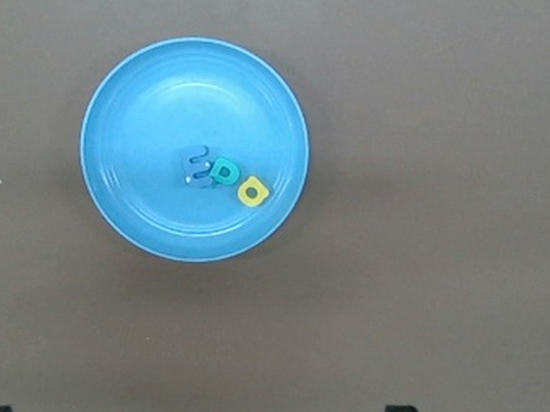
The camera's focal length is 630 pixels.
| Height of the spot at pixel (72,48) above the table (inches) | 0.0 |
